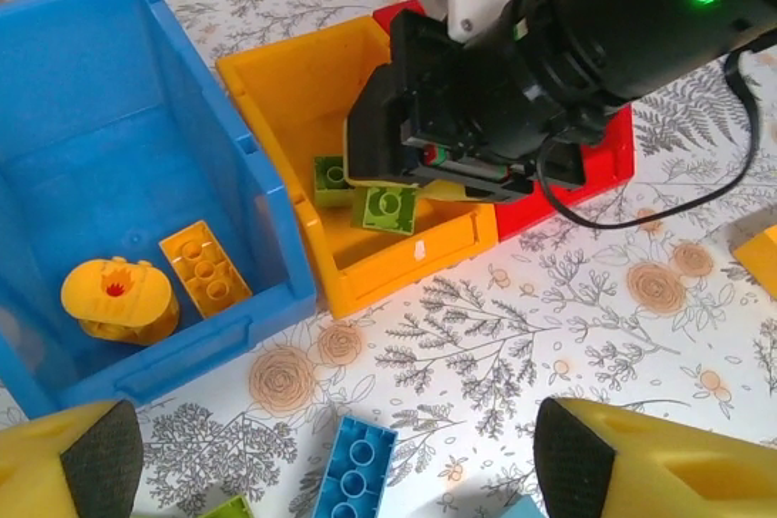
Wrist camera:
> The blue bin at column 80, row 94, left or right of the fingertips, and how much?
Close to 0.179m left.
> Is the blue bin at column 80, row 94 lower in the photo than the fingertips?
No.
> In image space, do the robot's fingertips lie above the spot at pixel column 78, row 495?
Yes.
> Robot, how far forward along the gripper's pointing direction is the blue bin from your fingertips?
The blue bin is 0.325m ahead.
